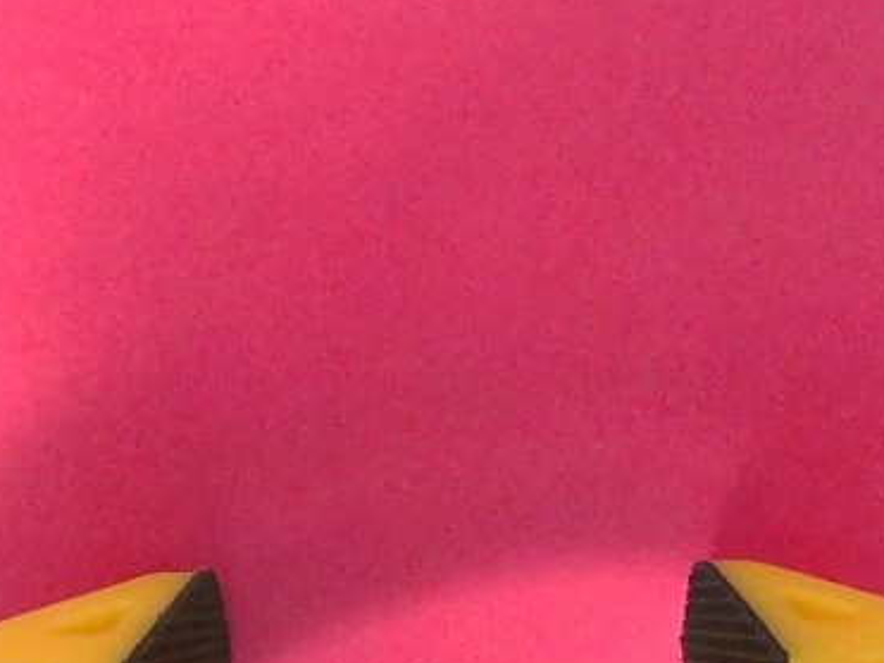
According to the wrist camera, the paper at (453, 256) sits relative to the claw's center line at 3.0 cm up.
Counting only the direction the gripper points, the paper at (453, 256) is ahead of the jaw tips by 2.1 cm.
